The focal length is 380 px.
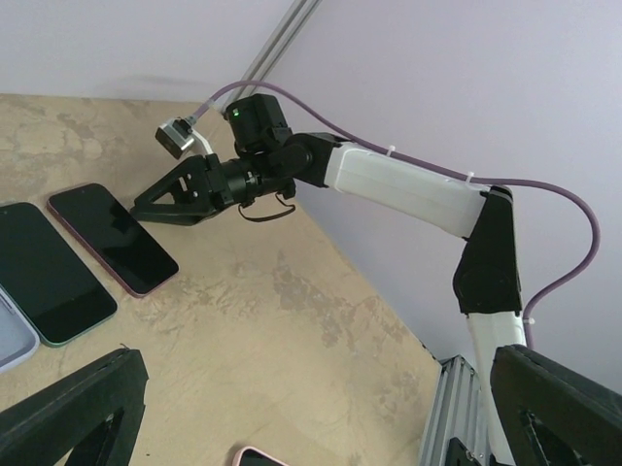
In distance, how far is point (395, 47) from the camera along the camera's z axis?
68.1cm

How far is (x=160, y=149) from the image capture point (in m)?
0.585

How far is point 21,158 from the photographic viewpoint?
16.37 inches

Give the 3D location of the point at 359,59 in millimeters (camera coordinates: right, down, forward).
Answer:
(88, -329, 712)

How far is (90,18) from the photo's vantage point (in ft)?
1.506

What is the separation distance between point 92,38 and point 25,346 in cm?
38.9

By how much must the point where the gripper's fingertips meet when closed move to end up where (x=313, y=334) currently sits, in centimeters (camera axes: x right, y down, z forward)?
(0.0, 11.1, 45.4)

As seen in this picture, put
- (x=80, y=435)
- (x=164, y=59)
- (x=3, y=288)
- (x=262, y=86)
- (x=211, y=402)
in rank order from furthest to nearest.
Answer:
(x=262, y=86)
(x=164, y=59)
(x=211, y=402)
(x=3, y=288)
(x=80, y=435)

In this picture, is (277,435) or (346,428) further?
(346,428)

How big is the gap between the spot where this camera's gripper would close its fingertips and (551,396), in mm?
50

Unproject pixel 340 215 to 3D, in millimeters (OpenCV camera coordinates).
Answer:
(60, -41, 807)

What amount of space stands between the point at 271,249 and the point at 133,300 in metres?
0.250

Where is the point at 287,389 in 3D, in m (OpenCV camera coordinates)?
(-0.030, 0.188, 0.456)

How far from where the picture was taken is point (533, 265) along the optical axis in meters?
0.684

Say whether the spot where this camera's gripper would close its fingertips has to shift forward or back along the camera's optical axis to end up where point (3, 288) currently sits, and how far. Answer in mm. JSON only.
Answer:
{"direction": "forward", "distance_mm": 224}

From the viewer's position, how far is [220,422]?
0.377 metres

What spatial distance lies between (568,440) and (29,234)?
1.420 feet

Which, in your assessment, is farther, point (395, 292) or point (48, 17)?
point (395, 292)

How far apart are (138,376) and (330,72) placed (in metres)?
0.740

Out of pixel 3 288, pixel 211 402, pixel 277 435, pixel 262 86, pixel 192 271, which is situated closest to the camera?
pixel 3 288

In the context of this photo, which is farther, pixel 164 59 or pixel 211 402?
pixel 164 59

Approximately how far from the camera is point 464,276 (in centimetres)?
39.5

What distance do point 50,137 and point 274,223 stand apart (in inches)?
13.46

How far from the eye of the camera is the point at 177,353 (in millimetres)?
393

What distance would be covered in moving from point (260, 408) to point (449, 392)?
0.423 m

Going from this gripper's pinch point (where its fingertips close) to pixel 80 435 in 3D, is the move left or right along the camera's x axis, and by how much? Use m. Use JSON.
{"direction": "left", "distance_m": 0.045}

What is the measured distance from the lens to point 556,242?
2.160 feet
